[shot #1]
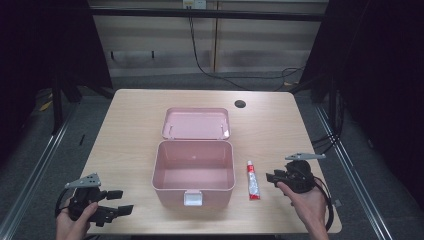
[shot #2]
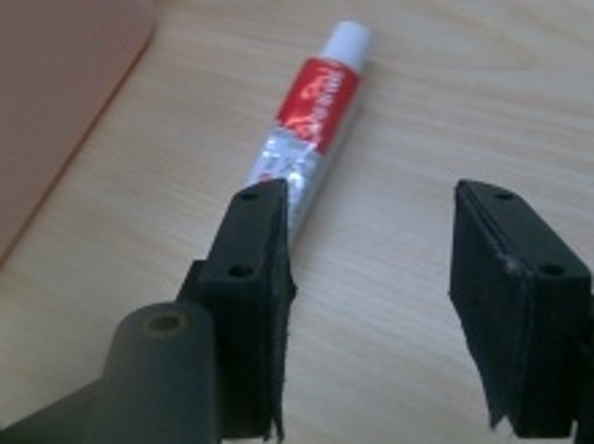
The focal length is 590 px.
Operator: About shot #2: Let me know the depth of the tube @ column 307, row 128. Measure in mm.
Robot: 175mm
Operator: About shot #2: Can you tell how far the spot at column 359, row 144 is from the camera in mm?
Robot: 190mm
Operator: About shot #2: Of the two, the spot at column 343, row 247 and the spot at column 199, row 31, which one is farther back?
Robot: The spot at column 199, row 31
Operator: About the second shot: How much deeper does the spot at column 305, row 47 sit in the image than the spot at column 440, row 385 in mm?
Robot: 48mm
